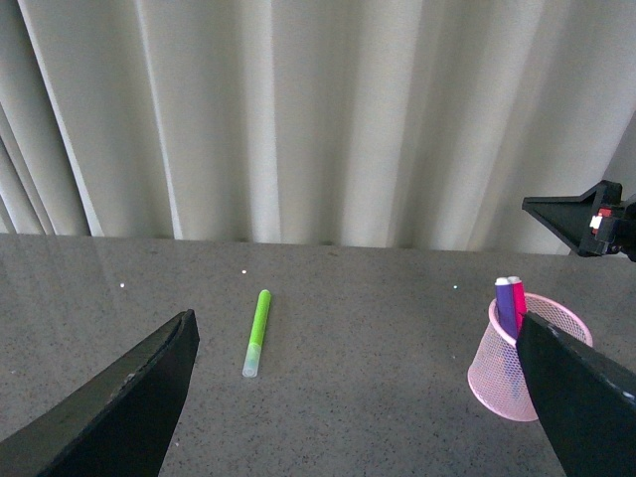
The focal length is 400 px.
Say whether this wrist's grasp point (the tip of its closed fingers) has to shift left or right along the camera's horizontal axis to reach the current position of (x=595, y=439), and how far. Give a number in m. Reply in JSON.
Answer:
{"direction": "right", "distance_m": 0.044}

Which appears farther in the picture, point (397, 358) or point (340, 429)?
point (397, 358)

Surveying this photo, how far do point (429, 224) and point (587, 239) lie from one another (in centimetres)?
37.5

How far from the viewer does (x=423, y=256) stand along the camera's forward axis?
641 millimetres

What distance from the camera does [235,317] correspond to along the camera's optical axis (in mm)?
502

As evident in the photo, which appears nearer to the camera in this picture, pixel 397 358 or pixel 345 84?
pixel 397 358

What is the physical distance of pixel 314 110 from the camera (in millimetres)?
547

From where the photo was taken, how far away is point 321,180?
0.614 metres

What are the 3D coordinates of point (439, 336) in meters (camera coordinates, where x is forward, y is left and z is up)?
(0.491, -0.151, -0.114)

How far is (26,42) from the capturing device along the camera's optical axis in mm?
497

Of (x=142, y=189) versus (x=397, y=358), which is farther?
(x=142, y=189)

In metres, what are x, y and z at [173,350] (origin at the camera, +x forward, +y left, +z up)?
(0.085, 0.031, -0.023)

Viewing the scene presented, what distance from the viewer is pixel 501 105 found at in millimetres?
528

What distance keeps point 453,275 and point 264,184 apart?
319 mm

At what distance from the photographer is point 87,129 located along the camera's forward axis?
1.806ft

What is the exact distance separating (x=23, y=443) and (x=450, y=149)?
24.09 inches

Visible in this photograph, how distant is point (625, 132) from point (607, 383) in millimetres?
637

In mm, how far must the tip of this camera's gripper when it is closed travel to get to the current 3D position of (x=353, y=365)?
364

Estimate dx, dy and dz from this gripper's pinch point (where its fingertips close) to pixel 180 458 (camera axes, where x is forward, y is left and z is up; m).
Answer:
(0.247, 0.131, -0.169)

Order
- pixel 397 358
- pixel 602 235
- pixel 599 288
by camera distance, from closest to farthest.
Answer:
pixel 602 235, pixel 397 358, pixel 599 288

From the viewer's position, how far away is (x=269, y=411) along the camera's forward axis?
0.392 metres

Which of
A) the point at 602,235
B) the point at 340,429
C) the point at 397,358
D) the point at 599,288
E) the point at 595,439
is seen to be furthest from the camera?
the point at 599,288

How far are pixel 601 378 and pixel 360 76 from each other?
1.691 feet

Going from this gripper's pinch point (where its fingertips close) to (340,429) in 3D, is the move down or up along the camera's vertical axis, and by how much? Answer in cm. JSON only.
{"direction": "down", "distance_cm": 15.7}

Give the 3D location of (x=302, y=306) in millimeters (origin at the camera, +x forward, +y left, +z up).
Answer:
(526, 20, -83)

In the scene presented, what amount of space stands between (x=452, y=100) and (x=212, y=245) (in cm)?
42.5

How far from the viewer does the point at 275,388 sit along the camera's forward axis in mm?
416
